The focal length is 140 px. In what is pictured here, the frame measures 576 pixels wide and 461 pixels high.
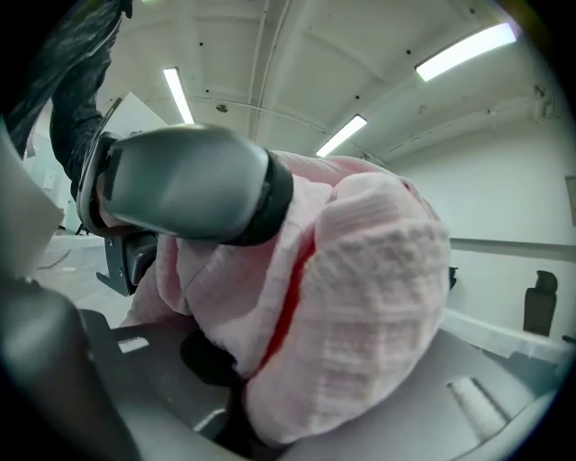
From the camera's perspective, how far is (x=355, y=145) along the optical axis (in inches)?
86.12

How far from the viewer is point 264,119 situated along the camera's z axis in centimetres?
226.2

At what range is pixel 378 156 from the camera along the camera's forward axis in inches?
88.99

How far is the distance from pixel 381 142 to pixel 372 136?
10.13 inches

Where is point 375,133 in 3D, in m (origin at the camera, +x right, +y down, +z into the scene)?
(1.637, -1.872, 1.930)

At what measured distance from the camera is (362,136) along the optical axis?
2107 millimetres

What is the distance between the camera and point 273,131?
2.620m

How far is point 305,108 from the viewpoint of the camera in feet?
6.271

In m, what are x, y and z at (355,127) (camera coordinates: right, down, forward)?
(0.964, -1.511, 1.514)

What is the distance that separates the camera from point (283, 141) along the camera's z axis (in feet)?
9.712

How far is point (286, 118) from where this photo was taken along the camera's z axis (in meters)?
2.201

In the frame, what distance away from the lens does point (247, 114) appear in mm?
2129

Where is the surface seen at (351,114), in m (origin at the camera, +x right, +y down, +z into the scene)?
(1.112, -2.088, 1.795)
